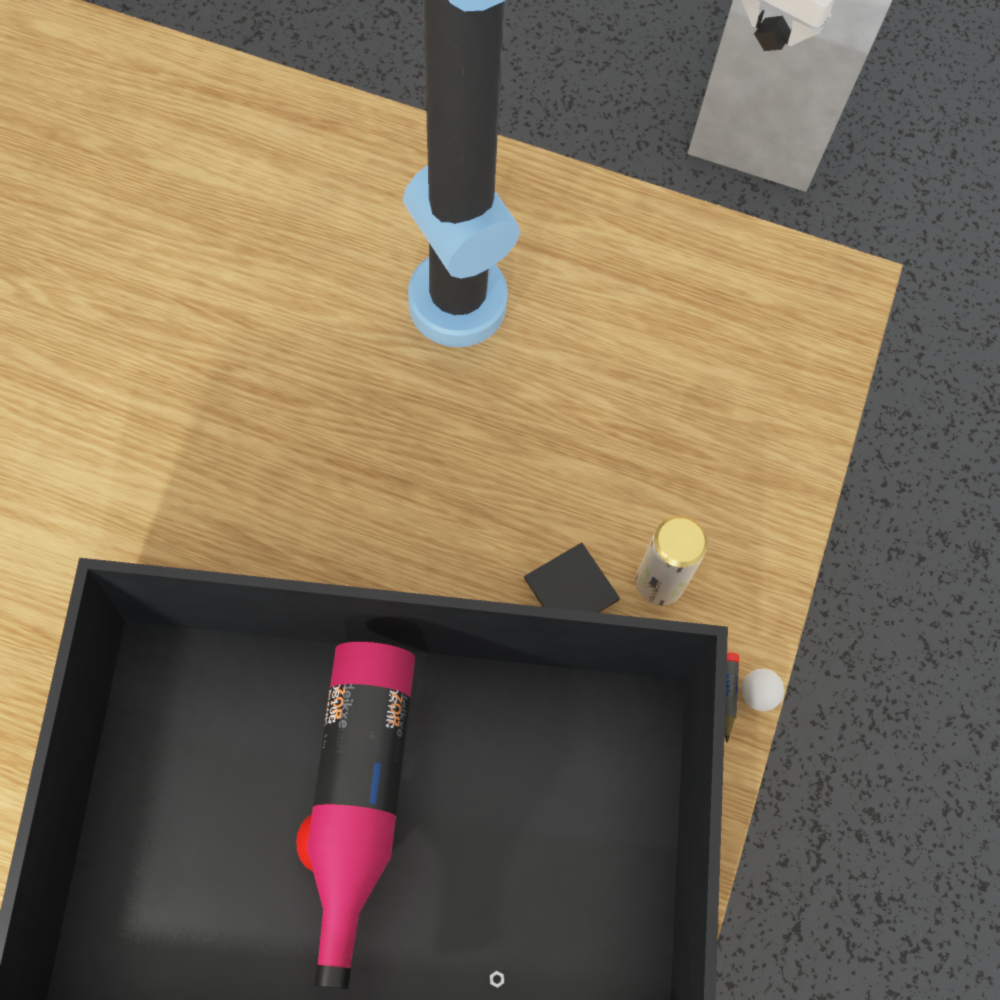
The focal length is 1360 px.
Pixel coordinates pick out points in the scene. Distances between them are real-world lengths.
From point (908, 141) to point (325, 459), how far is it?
150.6 cm

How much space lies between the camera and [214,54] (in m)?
1.67

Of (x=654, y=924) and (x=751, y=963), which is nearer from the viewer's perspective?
(x=654, y=924)

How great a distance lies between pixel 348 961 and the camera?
118.6cm

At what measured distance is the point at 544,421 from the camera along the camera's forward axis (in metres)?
1.51

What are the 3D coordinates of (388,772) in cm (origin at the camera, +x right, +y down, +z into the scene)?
(-10.1, 24.6, 122.8)

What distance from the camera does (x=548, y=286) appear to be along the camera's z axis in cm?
157.4

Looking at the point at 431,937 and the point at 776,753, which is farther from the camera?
the point at 776,753

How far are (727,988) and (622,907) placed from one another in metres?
0.71

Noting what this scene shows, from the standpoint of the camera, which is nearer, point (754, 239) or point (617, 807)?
point (617, 807)

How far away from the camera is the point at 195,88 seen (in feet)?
5.42

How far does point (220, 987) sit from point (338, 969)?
163 millimetres

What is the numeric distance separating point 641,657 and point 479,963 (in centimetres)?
33.0

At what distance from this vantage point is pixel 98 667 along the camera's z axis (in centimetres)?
131.6

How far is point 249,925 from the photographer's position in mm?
1294

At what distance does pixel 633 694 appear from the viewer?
139.7cm

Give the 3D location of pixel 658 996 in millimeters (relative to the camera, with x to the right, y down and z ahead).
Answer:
(150, 471, 1290)

